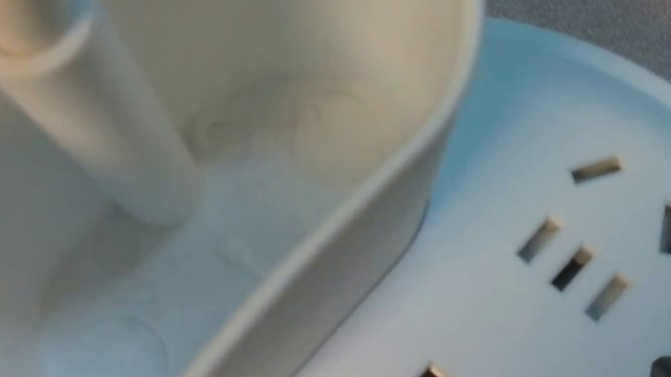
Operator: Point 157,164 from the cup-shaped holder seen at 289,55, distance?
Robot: Around 27 mm.
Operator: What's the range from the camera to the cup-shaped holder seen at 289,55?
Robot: Around 125 mm.
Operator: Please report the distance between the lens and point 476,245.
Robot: Around 123 mm.
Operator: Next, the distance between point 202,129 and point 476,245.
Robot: Around 41 mm.
